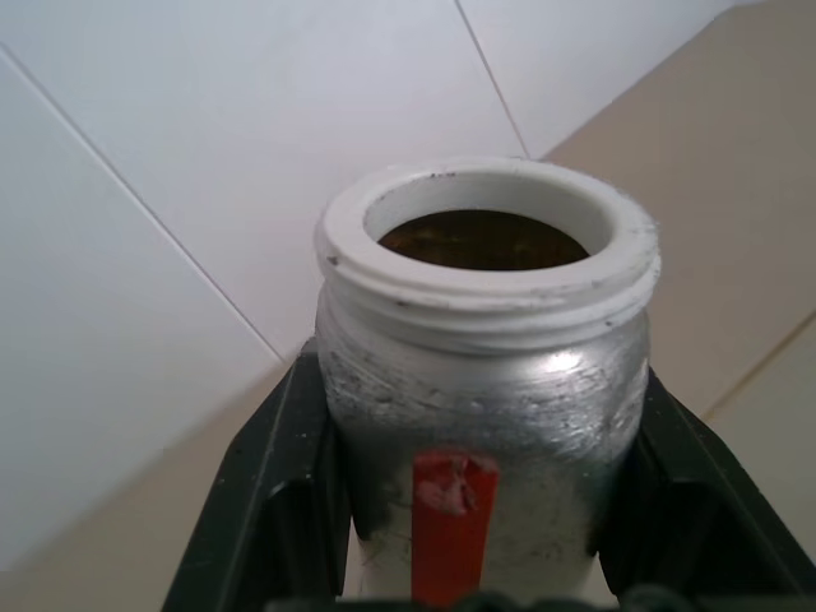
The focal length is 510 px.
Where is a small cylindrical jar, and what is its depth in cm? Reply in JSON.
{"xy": [517, 369], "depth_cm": 5.4}
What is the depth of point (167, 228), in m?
0.528
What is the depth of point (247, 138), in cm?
53.1
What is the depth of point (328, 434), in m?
0.065
